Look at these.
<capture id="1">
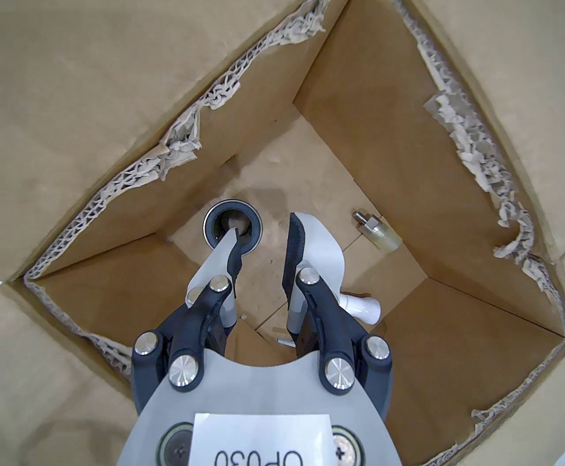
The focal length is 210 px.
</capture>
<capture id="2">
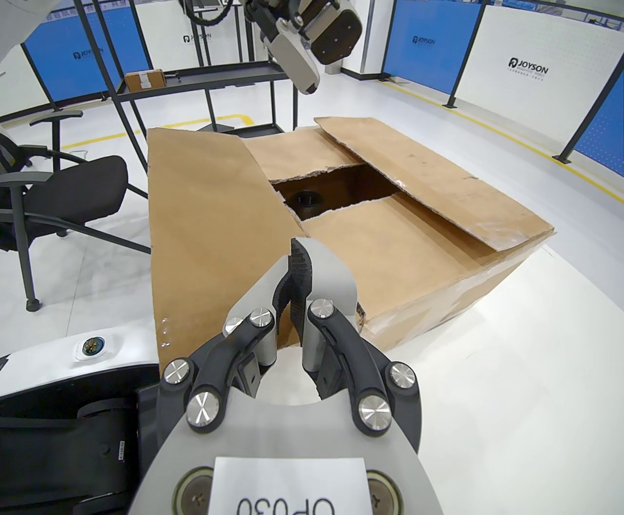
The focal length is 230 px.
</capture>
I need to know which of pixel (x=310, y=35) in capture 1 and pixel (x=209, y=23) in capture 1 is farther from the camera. Pixel (x=310, y=35) in capture 1
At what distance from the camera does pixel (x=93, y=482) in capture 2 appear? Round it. 17 in
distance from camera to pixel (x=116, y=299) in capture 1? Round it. 5 in
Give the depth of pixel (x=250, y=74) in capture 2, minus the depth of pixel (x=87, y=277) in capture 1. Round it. 37 in
